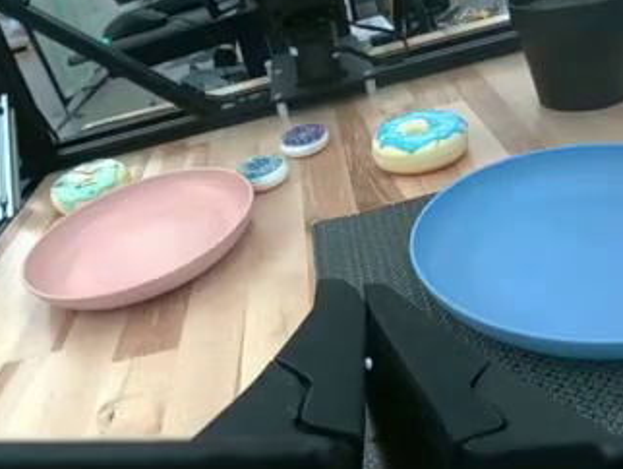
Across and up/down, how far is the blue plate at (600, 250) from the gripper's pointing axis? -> Right by 6.3 inches, down by 3.8 inches
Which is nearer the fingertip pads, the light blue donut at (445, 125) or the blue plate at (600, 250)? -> The blue plate
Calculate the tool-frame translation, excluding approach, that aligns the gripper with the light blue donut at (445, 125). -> Right by 4.2 inches, down by 2.7 inches
